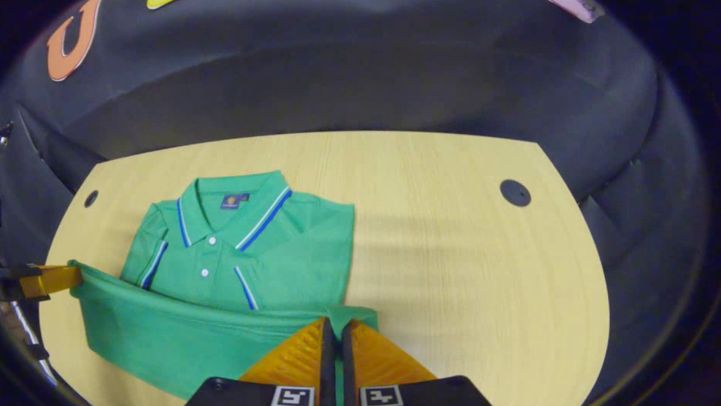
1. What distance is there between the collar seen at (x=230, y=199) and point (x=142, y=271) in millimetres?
Just about 177 millimetres.
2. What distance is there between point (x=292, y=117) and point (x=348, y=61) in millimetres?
Just about 148 millimetres.
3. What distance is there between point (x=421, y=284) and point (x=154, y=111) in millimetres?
Just about 541 millimetres.
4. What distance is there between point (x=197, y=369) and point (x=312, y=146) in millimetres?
Just about 397 millimetres.
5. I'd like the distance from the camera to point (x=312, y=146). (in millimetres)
Approximately 399 millimetres.
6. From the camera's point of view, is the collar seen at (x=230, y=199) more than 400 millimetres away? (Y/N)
N
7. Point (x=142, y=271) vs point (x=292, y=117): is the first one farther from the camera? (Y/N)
N
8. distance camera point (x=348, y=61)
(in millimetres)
Depth: 292 millimetres.
